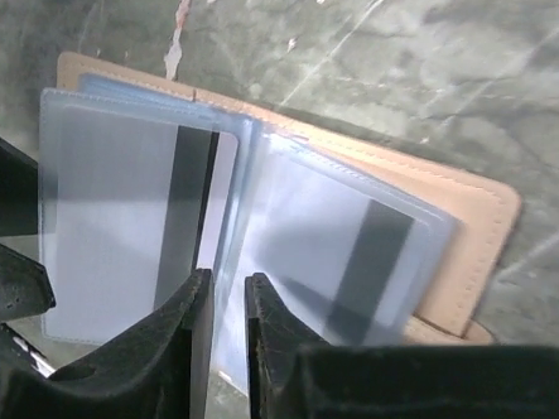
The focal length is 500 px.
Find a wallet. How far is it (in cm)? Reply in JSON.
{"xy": [298, 187], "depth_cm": 14.5}
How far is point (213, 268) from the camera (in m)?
0.17
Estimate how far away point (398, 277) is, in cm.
13.5
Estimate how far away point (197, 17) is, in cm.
15.7
